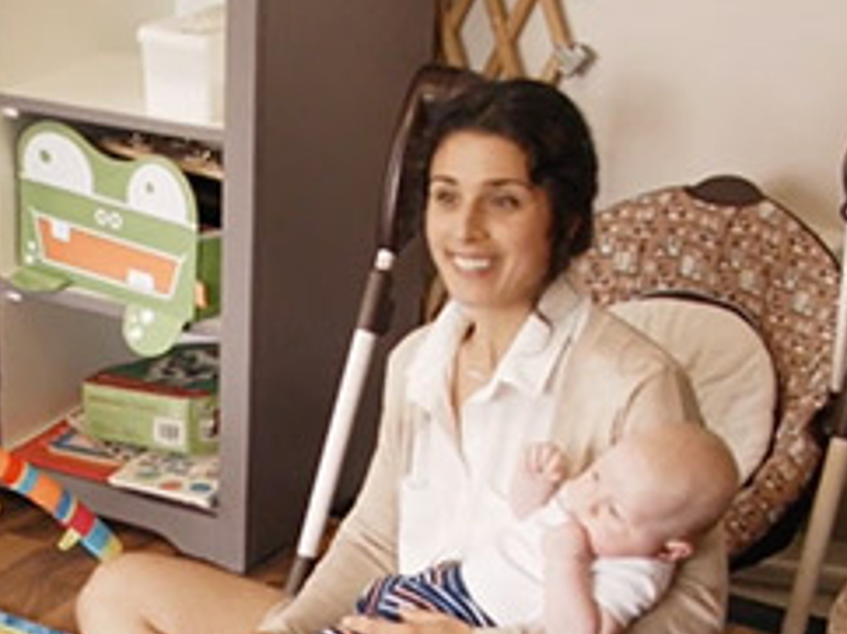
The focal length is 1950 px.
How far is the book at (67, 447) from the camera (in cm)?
326.6
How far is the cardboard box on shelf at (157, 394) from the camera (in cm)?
323.0
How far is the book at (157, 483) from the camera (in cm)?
318.4
